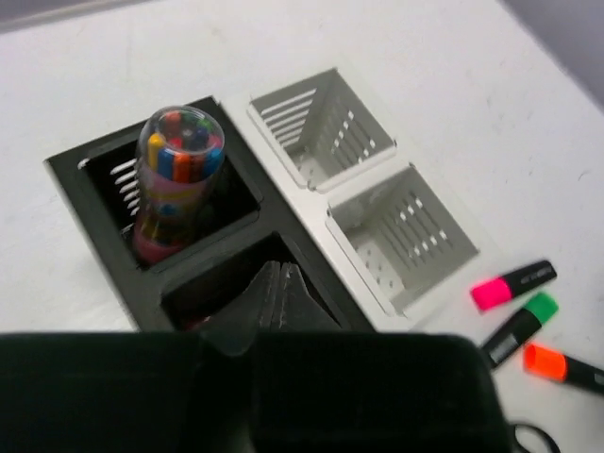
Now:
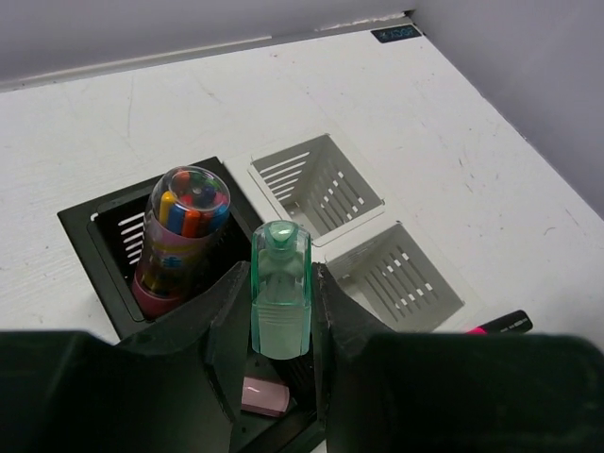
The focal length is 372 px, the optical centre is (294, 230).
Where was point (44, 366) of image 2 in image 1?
on the gripper
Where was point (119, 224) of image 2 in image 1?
[112, 171]
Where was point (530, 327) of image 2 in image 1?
[554, 276]
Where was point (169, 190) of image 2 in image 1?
[156, 132]
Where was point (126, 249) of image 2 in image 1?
[125, 199]
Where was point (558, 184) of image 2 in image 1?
[599, 123]
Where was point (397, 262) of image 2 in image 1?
[410, 209]
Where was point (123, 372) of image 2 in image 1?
on the gripper
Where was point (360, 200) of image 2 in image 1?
[372, 143]
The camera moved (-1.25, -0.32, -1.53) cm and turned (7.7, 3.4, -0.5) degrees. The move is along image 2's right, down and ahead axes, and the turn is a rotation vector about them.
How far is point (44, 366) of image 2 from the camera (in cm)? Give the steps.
In image 1: it moves with the camera, so can't triangulate
Depth: about 3.3 cm
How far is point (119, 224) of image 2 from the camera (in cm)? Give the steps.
In image 1: (112, 171)
Lens distortion: small
Without the rotation = (112, 171) rotated by (-7.7, -3.4, 0.5) degrees = (87, 219)
Disparity in x = 87 - 119 = -32 px
Pixels from centre = 87 - 294 = -207 px
Depth = (focal length * move right - pixels from centre * move ahead) / disparity = (372 * (-1.25) - (-207) * (-1.53)) / (-32) = (-465 - 316.71) / (-32) = -781.71 / (-32) = 24.4 cm
